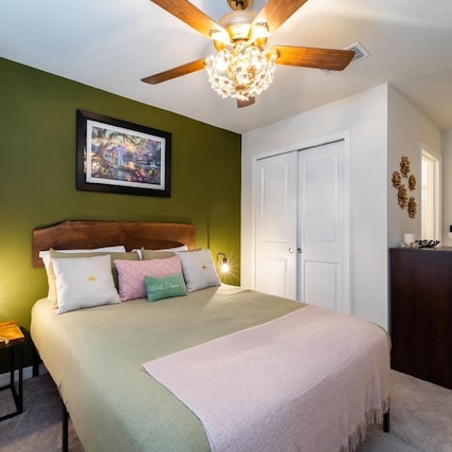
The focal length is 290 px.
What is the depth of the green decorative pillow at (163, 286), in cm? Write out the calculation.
Opposite edges: (145, 289), (185, 283)
Real size ≈ 32.2 cm
Apparent size = √((185 - 145)² + (289 - 283)²) = 40 px
Depth = focal length × real size / apparent size = 290 × 32.2 / 40 = 233.4 cm
